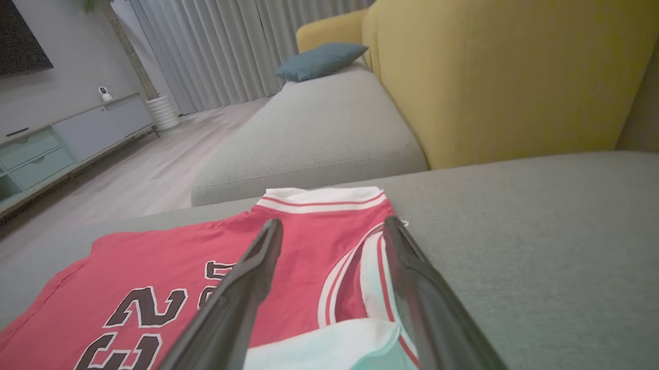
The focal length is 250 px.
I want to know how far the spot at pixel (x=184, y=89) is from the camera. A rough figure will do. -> 12 feet
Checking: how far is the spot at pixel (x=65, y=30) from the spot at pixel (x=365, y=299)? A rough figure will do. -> 12 feet
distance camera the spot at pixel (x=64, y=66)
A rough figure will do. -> 7 feet
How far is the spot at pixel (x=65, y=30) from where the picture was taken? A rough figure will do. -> 7 feet
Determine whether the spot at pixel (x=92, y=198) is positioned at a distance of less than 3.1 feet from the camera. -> no
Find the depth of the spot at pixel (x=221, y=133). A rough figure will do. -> 8 feet
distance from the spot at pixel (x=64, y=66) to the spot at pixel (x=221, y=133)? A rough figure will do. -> 5 feet
